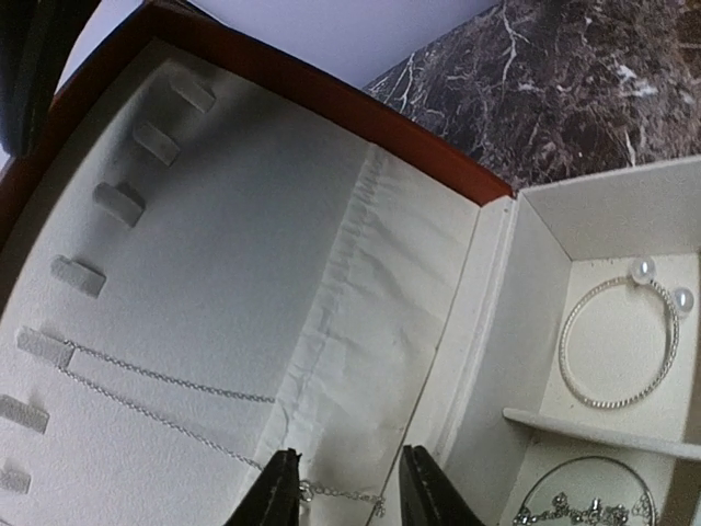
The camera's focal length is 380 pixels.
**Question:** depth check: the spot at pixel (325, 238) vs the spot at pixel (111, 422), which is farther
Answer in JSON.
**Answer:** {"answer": "spot at pixel (325, 238)"}

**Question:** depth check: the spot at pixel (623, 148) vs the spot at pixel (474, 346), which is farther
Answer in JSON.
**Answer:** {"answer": "spot at pixel (623, 148)"}

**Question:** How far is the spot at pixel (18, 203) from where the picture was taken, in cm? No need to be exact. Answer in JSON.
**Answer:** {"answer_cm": 9}

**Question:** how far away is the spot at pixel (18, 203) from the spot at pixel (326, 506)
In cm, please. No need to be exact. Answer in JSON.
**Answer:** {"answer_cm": 15}

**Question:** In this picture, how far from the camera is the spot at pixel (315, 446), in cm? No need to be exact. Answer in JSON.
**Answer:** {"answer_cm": 11}

